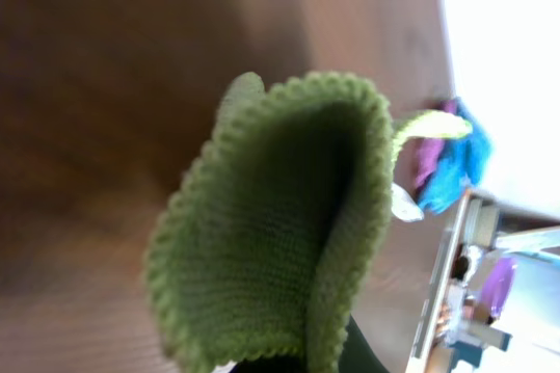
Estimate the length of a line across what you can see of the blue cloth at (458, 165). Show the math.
Real span ≈ 14.1 cm
Endpoints: (440, 212), (476, 121)
Apparent span = √((476 - 440)² + (212 - 121)²) = 98 px
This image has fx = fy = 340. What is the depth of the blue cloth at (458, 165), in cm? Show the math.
Depth = focal length × real span / apparent span = 340 × 14.1 / 98 = 48.9 cm
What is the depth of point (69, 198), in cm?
9.9
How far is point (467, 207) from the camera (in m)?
1.25
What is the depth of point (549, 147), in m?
0.75
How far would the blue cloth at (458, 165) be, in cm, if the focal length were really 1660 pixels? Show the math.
Depth = focal length × real span / apparent span = 1660 × 14.1 / 98 = 238.8 cm
